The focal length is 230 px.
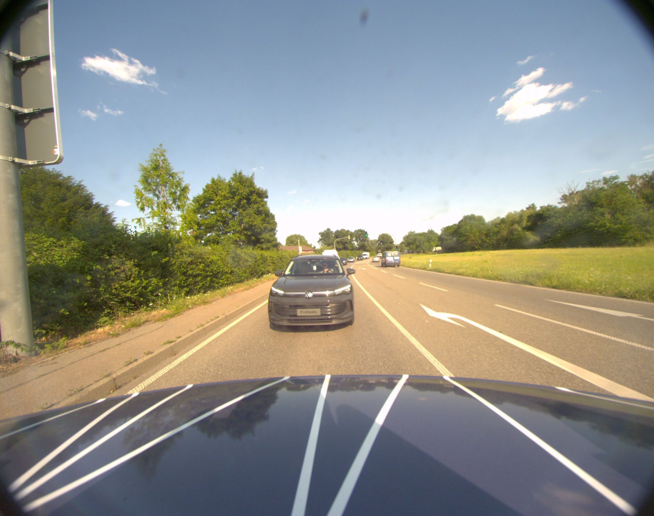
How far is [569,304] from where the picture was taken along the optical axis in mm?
6807

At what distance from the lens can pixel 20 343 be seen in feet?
11.5

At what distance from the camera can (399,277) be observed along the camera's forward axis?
16.8 metres

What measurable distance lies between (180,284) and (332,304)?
6.06 meters

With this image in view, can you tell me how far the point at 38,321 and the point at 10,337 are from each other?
748 mm

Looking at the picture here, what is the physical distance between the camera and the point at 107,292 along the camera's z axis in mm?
5439

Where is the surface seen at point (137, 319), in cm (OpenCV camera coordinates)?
(-505, 156, 607)

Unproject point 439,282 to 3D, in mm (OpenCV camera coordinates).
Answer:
(6377, 1261, 13136)

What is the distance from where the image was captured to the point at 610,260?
16145 millimetres

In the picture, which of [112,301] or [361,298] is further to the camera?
[361,298]

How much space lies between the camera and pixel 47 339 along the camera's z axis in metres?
4.37

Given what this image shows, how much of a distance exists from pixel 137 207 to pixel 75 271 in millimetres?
10768

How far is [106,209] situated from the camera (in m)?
14.2

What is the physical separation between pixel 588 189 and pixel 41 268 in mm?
72117

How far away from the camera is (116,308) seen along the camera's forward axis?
19.3 feet

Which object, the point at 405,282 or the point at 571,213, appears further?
the point at 571,213

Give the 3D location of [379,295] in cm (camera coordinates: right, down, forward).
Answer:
(216, 147, 974)

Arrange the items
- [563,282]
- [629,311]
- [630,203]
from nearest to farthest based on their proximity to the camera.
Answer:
[629,311] < [563,282] < [630,203]

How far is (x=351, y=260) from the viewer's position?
59.4 m

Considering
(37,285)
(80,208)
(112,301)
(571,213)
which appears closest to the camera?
(37,285)

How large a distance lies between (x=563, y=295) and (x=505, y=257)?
66.8 ft

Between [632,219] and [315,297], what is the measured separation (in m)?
60.3
